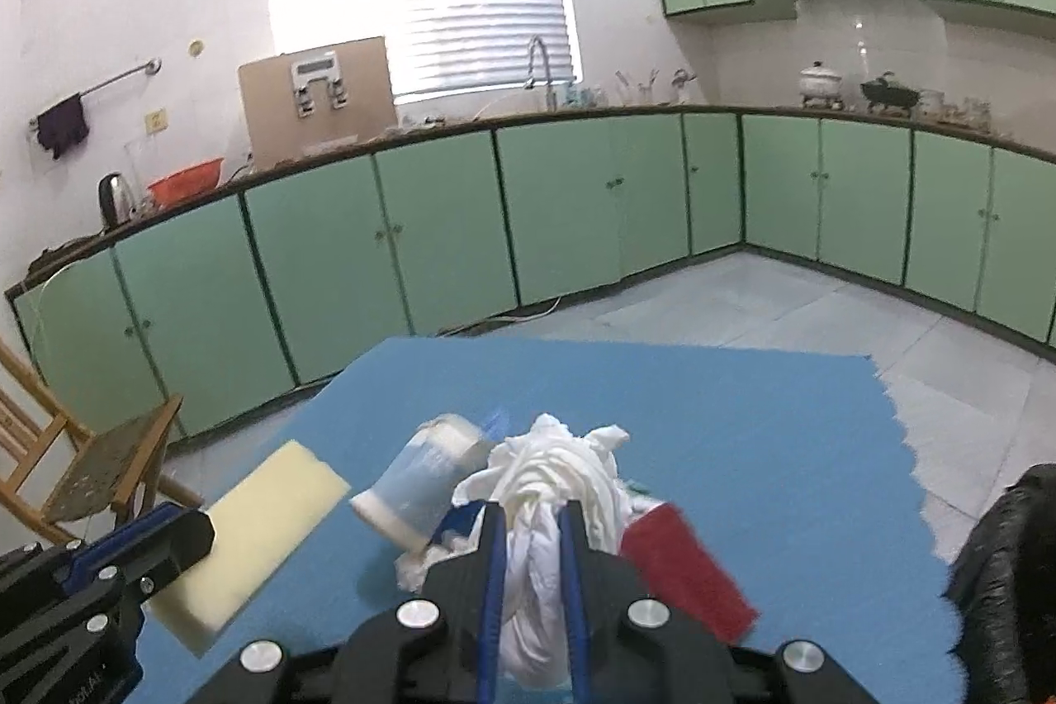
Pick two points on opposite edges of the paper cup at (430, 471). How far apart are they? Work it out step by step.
Real size ≈ 7.9 cm
Edge pixels: (380, 534), (471, 422)
Size in the image = √((471 - 380)² + (534 - 422)²) = 144 px
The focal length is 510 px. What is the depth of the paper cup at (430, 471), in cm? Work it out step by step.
Distance from the camera = focal length × real size / size in the image = 510 × 7.9 / 144 = 28.0 cm
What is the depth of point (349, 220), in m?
1.46
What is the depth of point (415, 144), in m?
1.46
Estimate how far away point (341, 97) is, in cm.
143.9
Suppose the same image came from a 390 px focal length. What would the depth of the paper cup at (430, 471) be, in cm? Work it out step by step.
Distance from the camera = focal length × real size / size in the image = 390 × 7.9 / 144 = 21.4 cm
